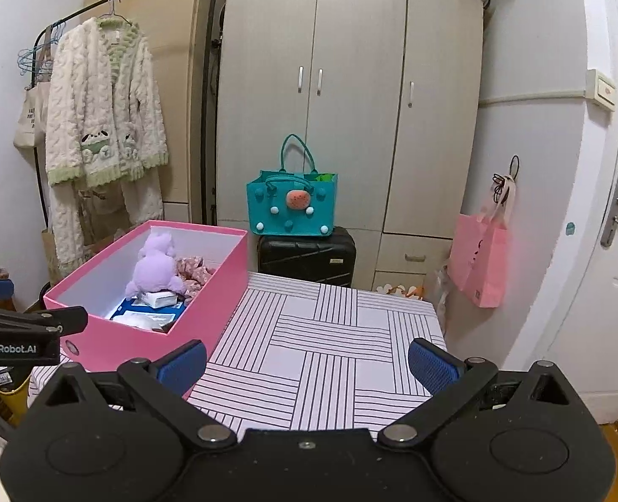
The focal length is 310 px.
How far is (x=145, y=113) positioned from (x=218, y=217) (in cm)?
55.0

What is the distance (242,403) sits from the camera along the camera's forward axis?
332mm

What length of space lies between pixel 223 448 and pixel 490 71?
1.479m

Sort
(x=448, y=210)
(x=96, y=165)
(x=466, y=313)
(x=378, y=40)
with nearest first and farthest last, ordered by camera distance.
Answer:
(x=96, y=165) → (x=378, y=40) → (x=466, y=313) → (x=448, y=210)

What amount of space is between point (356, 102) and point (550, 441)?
1.235 m

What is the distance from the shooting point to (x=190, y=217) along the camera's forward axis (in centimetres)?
141.4

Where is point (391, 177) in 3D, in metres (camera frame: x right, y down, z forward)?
(0.335, -0.304, 1.229)

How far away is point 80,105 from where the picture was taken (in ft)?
2.443

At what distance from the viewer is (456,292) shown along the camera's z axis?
4.088 feet

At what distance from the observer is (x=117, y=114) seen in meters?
0.929

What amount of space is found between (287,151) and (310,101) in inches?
8.46

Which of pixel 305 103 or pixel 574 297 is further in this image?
pixel 305 103

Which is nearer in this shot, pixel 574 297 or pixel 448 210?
pixel 574 297

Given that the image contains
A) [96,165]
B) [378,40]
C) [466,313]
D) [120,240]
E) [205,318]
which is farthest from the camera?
[466,313]

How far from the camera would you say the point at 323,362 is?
0.413m

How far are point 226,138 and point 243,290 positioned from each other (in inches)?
32.83

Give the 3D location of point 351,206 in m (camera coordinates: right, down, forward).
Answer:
(0.174, -0.184, 1.282)

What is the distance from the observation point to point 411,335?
1.589ft

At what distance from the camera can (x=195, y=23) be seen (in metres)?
1.031

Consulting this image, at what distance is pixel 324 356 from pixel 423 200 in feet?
3.383

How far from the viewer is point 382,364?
1.378 ft

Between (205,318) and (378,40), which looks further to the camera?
(378,40)

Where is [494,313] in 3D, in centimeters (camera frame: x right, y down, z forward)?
(63.1, 20.0, 91.5)
